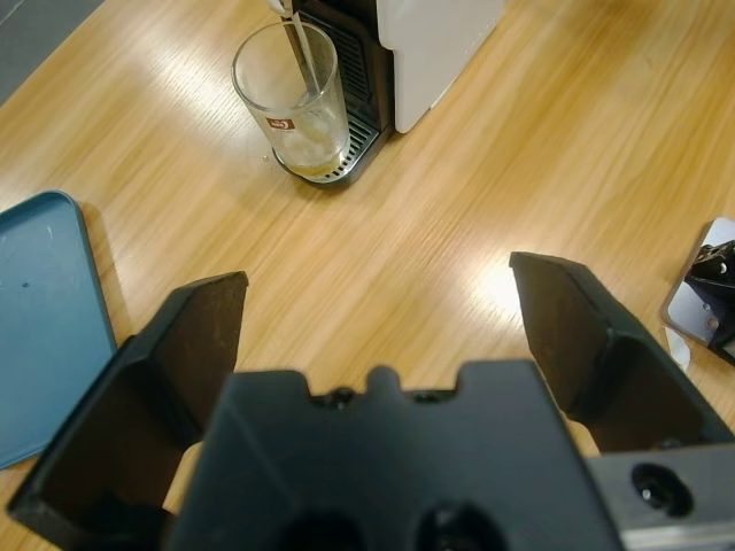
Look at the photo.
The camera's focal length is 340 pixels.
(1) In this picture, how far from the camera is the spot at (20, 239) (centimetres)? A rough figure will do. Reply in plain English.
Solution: From the viewpoint of this photo, the spot at (20, 239) is 33 centimetres away.
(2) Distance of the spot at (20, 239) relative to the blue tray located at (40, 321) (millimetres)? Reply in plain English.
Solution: From the blue tray located at (40, 321) to the spot at (20, 239) it is 95 millimetres.
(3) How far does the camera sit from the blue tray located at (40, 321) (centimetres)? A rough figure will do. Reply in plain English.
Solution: The distance from the camera to the blue tray located at (40, 321) is 31 centimetres.
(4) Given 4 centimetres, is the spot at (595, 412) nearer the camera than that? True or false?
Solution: False.
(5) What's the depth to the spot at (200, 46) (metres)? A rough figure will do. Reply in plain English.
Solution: Measured from the camera, the spot at (200, 46) is 0.37 metres away.
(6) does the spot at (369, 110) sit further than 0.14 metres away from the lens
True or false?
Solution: True.
